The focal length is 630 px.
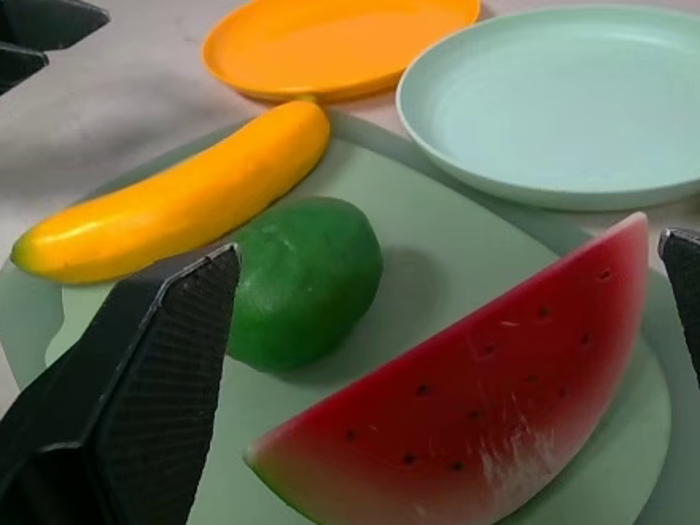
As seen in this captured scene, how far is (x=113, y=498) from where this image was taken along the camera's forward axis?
64 millimetres

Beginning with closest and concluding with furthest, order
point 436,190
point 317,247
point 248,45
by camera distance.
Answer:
point 317,247, point 436,190, point 248,45

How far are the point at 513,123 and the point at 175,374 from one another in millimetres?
265

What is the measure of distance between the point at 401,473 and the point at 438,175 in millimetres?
174

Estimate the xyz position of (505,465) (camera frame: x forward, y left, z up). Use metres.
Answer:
(0.153, -0.038, -0.049)

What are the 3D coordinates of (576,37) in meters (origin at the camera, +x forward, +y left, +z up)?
(0.353, -0.134, 0.133)

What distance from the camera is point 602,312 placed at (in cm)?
14.7

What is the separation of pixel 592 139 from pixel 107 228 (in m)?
0.222

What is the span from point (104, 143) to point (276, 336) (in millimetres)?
238

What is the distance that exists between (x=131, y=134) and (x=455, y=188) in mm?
219

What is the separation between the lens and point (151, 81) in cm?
44.4

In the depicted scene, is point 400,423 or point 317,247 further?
point 317,247

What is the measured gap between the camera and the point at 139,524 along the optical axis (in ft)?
0.222

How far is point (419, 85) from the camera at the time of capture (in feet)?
1.108

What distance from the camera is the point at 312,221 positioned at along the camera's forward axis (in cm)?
22.7

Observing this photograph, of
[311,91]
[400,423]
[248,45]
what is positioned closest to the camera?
[400,423]

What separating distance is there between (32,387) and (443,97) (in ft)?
0.984

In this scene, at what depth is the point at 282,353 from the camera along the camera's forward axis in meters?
0.216

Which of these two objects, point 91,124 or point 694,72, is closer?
point 694,72

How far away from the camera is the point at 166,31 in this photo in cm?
51.5

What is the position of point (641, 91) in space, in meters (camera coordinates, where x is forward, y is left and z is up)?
(0.299, -0.146, 0.086)

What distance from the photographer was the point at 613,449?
0.593 ft
